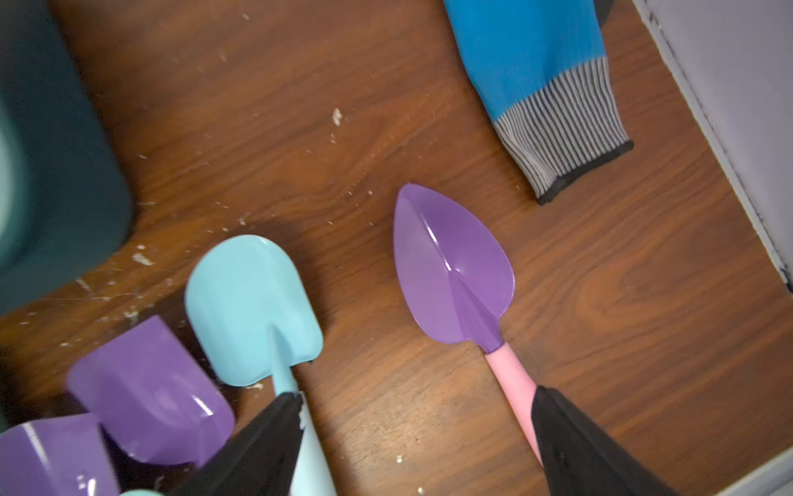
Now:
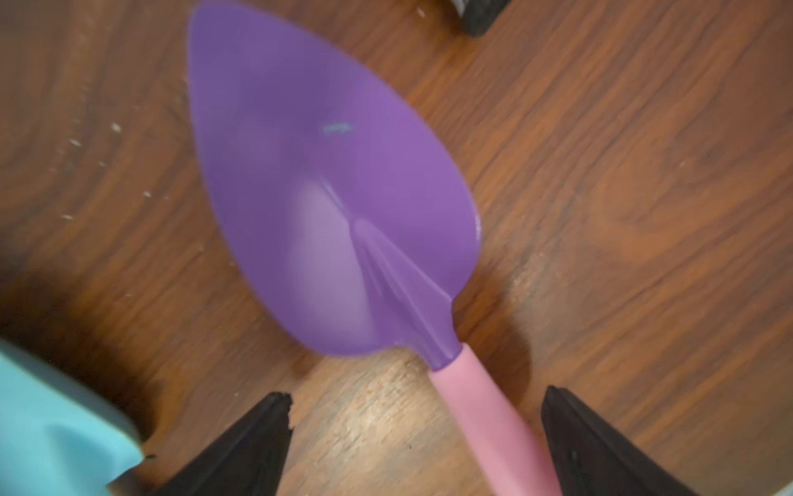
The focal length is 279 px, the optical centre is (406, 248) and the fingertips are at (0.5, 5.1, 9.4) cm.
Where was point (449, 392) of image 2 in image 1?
[496, 364]
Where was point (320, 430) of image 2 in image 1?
[408, 376]
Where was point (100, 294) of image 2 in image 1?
[327, 263]
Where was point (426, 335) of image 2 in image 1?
[485, 333]
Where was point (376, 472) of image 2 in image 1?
[431, 415]
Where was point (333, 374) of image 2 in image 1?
[426, 343]
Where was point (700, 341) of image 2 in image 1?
[632, 391]
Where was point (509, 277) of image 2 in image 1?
[532, 318]
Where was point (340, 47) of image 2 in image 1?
[461, 201]
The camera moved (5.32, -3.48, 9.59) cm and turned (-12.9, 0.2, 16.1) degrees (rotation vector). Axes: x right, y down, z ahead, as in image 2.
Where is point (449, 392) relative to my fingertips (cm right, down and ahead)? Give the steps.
In image 1: (496, 364)
Lens distortion: small
With the camera's turn undone = (496, 364) rotated by (12.9, -0.2, -16.1) degrees = (509, 269)
Disparity in y = 269 - 392 = -123 px
Pixels from centre = 269 - 248 = 21 px
Depth = (focal length * move down - pixels from centre * move ahead) / disparity = (279 * (-3.48) - 21 * 9.59) / (-123) = (-970.92 - 201.39) / (-123) = -1172.31 / (-123) = 9.5 cm
Right of the camera: about 1.5 cm
Down from the camera: about 4.5 cm
From the fingertips = (right, down, depth) - fingertips = (1.5, 4.5, 9.5) - (0.5, 5.1, 9.4) = (1.0, -0.6, 0.1) cm
Would the fingertips close on that exact spot? yes
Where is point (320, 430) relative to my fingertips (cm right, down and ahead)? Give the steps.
In image 1: (408, 376)
Lens distortion: small
With the camera's turn undone = (408, 376) rotated by (12.9, -0.2, -16.1) degrees = (431, 302)
Disparity in y = 302 - 430 = -128 px
Pixels from centre = 302 - 248 = 54 px
Depth = (focal length * move down - pixels from centre * move ahead) / disparity = (279 * (-3.48) - 54 * 9.59) / (-128) = (-970.92 - 517.86) / (-128) = -1488.78 / (-128) = 11.6 cm
Right of the camera: about -3.6 cm
Down from the camera: about 7.1 cm
From the fingertips = (right, down, depth) - fingertips = (-3.6, 7.1, 11.6) - (0.5, 5.1, 9.4) = (-4.1, 2.0, 2.2) cm
Would the fingertips close on that exact spot? no
